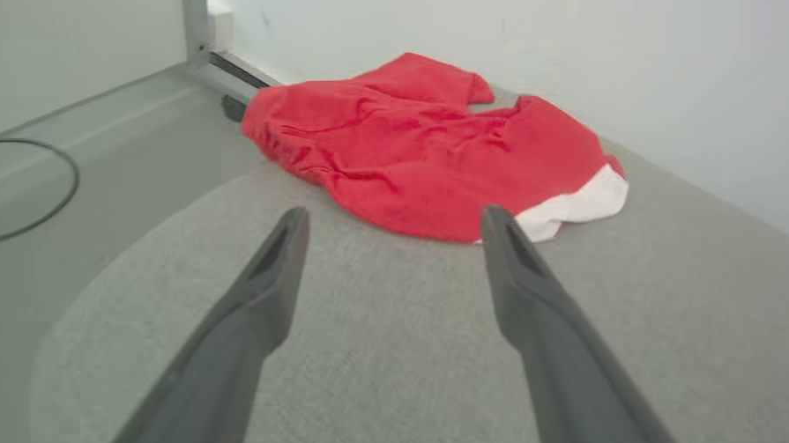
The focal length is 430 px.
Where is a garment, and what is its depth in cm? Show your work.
Pixel: (426, 152)
Opposite edges: (259, 92), (614, 215)
Apparent size = sqrt((614 - 259)^2 + (215 - 92)^2) = 376 px
Physical size: about 31.1 cm
Distance = focal length * physical size / apparent size = 430 * 31.1 / 376 = 35.6 cm
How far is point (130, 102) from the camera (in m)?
0.859
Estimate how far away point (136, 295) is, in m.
0.245
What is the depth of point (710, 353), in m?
0.271
